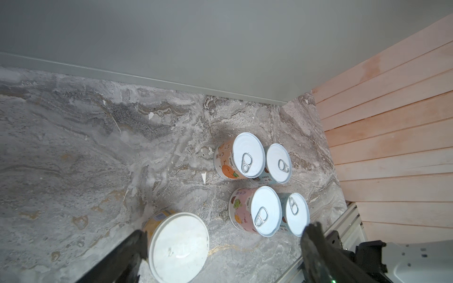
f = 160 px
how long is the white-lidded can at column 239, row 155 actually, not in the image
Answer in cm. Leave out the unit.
9.5

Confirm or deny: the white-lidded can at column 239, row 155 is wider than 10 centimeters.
no

